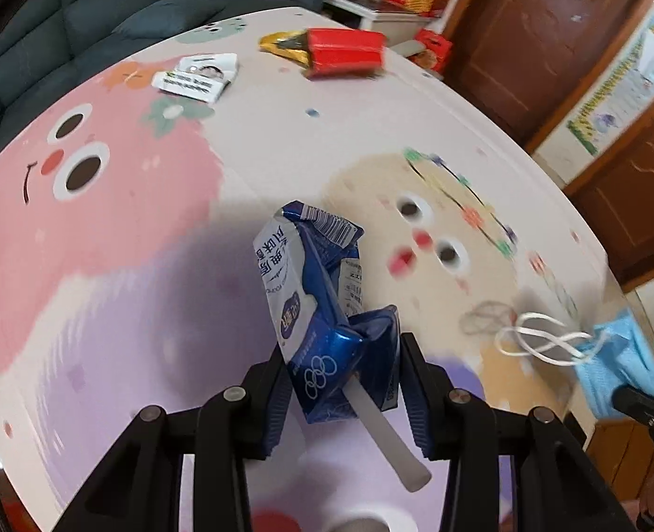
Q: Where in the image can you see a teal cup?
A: teal cup not found
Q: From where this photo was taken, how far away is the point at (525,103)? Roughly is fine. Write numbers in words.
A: one thousand three hundred eleven millimetres
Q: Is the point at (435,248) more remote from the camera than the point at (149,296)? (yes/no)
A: yes
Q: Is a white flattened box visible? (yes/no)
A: yes
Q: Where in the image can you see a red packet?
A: (344,51)
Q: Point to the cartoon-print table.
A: (109,279)
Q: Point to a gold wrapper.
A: (283,44)
